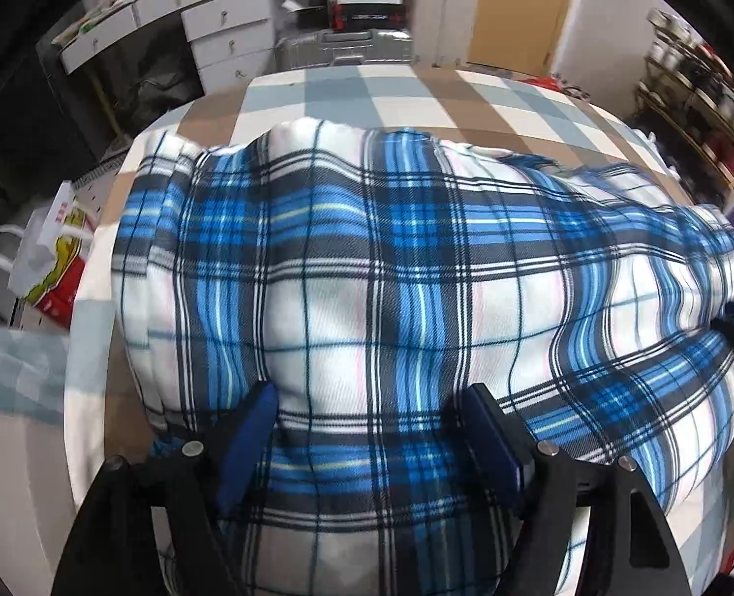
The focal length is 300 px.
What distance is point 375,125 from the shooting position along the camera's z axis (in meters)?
0.23

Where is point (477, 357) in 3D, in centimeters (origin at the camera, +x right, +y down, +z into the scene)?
(4.3, 2.3, 11.1)

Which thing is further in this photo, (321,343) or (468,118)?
(468,118)

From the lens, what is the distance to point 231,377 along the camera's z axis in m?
0.10

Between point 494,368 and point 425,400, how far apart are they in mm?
32

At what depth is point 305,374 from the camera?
10.0 cm

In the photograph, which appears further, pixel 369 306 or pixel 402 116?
pixel 402 116

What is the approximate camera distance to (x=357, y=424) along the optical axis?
101 millimetres

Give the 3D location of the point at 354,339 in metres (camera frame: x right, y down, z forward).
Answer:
(-0.004, 0.014, 0.103)

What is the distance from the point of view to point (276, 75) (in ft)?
0.95

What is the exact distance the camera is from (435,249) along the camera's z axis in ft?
0.37

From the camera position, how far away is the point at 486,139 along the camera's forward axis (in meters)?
0.23

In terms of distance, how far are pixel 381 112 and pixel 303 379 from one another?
0.821ft

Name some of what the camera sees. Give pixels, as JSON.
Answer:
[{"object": "checked cloth", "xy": [360, 94]}, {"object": "silver suitcase", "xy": [351, 44]}]

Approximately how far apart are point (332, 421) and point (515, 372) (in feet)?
0.25

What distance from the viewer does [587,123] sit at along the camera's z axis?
11.16 inches

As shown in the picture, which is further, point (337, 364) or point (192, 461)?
point (337, 364)

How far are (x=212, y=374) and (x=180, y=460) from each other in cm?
4.6
